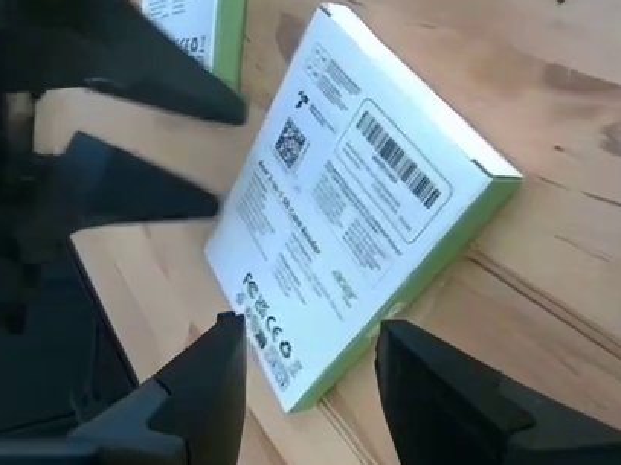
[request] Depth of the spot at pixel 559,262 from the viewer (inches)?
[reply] roughly 4.9 inches
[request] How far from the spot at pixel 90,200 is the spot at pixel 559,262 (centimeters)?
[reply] roughly 15.3 centimeters
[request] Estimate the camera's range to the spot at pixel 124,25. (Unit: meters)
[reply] roughly 0.155 meters
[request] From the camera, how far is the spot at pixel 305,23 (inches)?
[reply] roughly 7.5 inches
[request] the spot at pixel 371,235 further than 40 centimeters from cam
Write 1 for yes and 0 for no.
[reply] 0
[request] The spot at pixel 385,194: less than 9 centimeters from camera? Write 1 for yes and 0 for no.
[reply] 0
